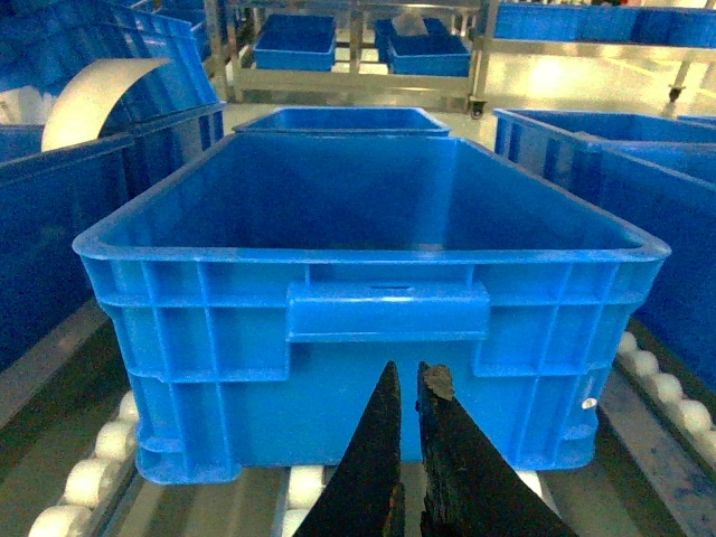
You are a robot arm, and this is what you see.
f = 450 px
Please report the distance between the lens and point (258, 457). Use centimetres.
29.1 centimetres from the camera.
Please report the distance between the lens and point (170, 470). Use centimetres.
28.4 centimetres from the camera.
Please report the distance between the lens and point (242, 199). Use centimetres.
61.2 centimetres from the camera.
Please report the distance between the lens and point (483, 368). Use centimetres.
26.6 centimetres from the camera.
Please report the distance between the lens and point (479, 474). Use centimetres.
6.7 centimetres from the camera.
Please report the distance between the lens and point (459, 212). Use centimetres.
59.7 centimetres from the camera.
